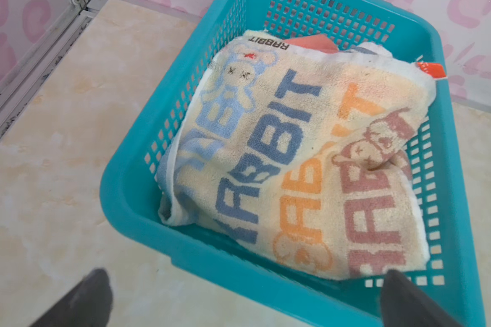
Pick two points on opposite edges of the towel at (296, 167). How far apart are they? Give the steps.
Actual span ≈ 19.7 cm
Opposite edges: (287, 266), (308, 49)
Span in the image = √((308 − 287)² + (266 − 49)²) = 218 px
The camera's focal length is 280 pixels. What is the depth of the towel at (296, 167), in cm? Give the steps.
Distance = focal length × actual span ÷ span in the image = 280 × 19.7 ÷ 218 = 25.3 cm
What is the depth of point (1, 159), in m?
0.276
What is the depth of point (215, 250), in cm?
17.2
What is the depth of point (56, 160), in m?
0.286
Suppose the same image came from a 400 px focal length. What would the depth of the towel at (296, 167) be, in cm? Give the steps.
Distance = focal length × actual span ÷ span in the image = 400 × 19.7 ÷ 218 = 36.1 cm
